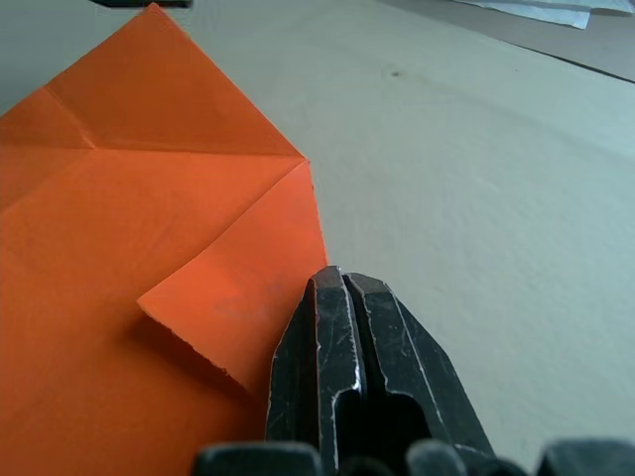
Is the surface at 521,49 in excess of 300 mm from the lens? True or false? False
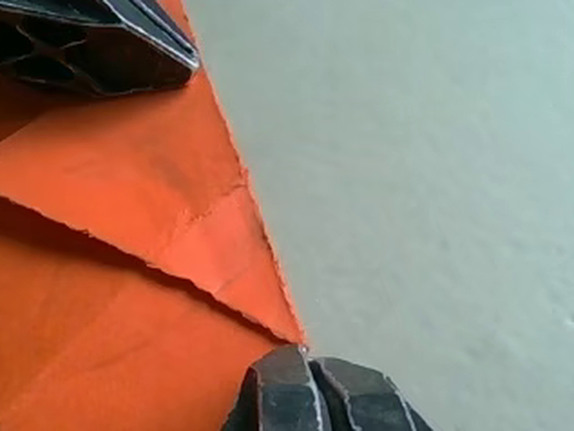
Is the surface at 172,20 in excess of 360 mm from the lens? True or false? False
